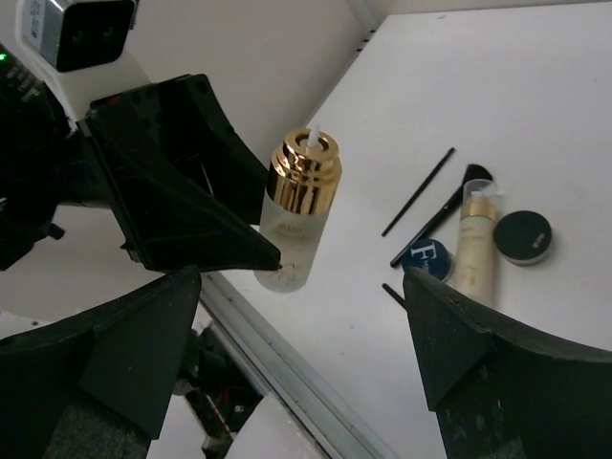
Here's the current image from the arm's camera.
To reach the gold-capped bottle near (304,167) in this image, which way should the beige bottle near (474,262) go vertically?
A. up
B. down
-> A
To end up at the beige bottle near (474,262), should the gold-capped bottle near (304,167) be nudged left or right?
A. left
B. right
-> B
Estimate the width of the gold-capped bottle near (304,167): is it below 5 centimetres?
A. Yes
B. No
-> A
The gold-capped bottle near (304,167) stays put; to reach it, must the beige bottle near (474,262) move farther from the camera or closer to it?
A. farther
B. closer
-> B
